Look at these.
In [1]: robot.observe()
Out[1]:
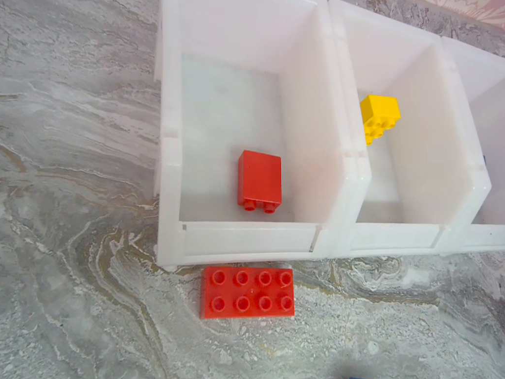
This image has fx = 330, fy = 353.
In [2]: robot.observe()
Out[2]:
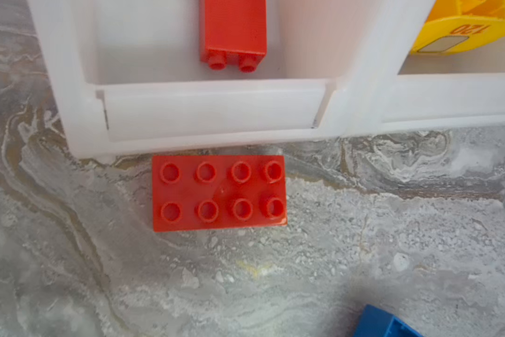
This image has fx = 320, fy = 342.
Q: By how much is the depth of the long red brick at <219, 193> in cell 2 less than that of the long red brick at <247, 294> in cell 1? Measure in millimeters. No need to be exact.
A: 82 mm
